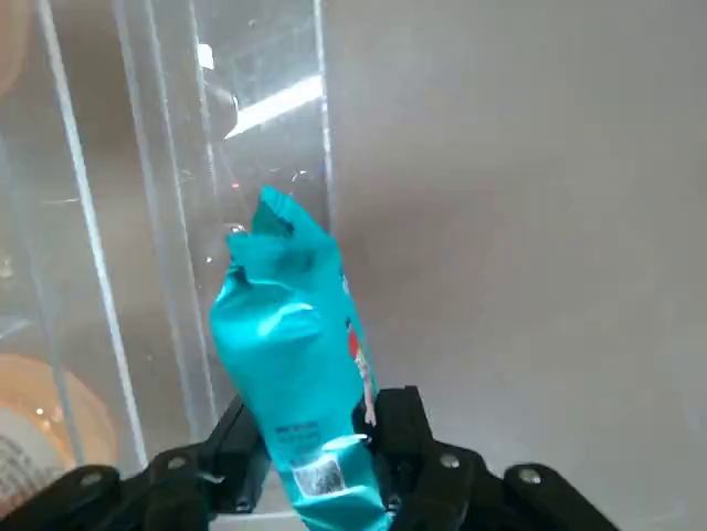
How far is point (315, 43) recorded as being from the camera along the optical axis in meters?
0.191

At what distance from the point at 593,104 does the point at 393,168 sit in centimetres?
10.0

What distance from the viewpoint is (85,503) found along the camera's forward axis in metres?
0.084

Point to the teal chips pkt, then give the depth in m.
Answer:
(293, 354), 0.098 m

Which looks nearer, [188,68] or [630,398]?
[188,68]

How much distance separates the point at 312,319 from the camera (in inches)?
3.82

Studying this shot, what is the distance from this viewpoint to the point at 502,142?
20.5cm

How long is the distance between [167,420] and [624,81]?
0.290 meters

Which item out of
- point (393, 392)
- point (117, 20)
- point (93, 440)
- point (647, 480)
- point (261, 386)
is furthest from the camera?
point (647, 480)

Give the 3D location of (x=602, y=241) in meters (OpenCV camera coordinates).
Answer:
(0.127, -0.015, 0.220)

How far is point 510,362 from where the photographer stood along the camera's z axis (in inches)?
9.23

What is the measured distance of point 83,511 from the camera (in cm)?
8.4

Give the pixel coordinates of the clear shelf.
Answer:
[145,221]

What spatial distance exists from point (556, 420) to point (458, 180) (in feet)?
0.494

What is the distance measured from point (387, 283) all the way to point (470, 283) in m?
0.043

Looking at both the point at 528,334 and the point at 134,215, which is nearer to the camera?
the point at 134,215

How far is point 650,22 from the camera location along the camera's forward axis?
0.639ft

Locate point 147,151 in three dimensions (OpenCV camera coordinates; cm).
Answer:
(-9.8, -5.6, 19.8)

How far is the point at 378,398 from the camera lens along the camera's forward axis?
0.418 ft
